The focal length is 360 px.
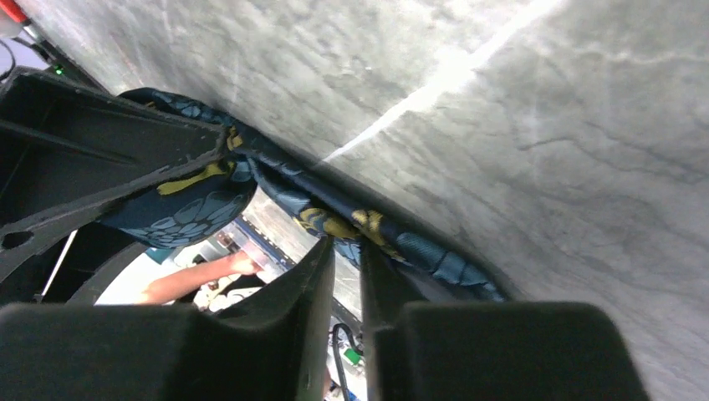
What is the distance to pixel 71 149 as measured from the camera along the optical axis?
0.472 feet

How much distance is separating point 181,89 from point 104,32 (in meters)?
0.081

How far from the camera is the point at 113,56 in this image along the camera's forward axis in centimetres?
25.4

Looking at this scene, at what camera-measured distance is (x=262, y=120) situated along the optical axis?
0.458ft

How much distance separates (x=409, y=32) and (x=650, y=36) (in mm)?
33

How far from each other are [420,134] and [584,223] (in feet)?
0.116

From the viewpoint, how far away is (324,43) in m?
0.078

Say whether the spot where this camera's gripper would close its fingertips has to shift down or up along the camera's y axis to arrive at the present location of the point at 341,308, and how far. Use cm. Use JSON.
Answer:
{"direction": "down", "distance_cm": 10.1}

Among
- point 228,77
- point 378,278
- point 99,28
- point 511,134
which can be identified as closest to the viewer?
point 511,134

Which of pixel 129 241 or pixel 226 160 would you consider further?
pixel 129 241

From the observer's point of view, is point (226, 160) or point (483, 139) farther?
point (226, 160)

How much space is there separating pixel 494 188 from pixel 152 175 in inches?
5.14

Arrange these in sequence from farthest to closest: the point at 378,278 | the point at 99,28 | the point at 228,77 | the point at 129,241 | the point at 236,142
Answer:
the point at 99,28 → the point at 129,241 → the point at 236,142 → the point at 228,77 → the point at 378,278

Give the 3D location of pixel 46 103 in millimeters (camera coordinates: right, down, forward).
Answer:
(-130, -40, 148)

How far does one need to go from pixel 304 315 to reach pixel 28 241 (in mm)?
127

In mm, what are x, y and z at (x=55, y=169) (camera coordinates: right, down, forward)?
(-122, -12, 143)

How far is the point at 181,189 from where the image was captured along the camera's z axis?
15.2cm

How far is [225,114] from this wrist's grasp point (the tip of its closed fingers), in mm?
79

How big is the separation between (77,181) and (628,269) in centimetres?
18.0

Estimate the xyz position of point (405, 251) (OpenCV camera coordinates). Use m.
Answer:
(0.014, 0.016, 0.113)

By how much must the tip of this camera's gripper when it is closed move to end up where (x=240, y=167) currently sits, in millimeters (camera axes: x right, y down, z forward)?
(-48, -33, 11)

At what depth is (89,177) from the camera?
14.4 centimetres

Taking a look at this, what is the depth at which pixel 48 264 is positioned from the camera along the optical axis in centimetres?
17.2

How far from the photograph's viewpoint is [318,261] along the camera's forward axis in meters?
0.109

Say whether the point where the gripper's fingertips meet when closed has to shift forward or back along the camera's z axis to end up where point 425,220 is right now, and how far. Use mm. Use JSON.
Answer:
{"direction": "back", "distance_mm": 43}

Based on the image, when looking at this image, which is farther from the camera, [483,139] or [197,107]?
[197,107]

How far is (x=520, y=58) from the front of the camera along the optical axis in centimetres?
5.0
